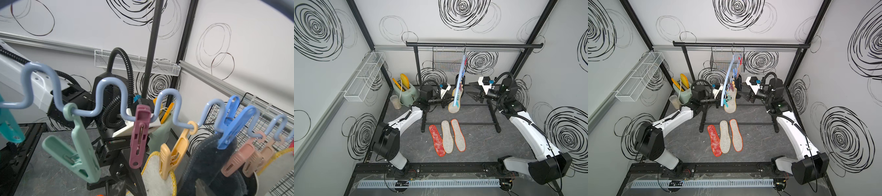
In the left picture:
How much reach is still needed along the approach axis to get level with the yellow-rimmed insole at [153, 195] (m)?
0.047
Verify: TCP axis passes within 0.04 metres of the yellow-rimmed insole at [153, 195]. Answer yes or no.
No.
